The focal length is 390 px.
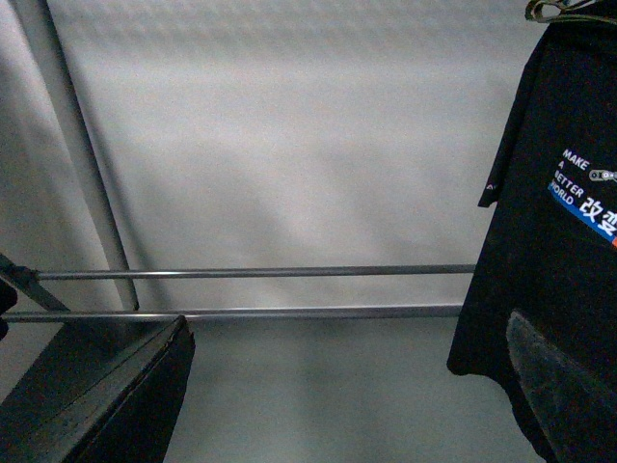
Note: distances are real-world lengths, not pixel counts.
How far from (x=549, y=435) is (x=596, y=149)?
564 millimetres

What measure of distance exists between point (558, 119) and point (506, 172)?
0.399ft

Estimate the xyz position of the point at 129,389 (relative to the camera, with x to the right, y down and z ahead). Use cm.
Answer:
(-3.4, 2.9, 7.2)

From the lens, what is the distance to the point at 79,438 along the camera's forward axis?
0.062m

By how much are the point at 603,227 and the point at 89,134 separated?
1603mm

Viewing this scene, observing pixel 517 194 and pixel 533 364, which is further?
pixel 517 194

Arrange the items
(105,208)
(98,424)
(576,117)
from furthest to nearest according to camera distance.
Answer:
(105,208) → (576,117) → (98,424)

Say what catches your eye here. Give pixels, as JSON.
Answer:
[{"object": "hanger hook", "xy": [556, 9]}]

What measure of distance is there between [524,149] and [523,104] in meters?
0.071

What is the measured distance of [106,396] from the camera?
2.84 inches

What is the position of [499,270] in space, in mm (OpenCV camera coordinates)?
(367, 66, 736)

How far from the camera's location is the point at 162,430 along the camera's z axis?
0.087m

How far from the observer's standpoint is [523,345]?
0.091 meters

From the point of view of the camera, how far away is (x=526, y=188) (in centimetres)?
63.6

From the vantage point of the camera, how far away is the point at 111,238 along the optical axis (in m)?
1.669

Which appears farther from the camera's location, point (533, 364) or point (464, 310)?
point (464, 310)

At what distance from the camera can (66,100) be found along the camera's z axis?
1344 millimetres

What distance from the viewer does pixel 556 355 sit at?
0.080 meters
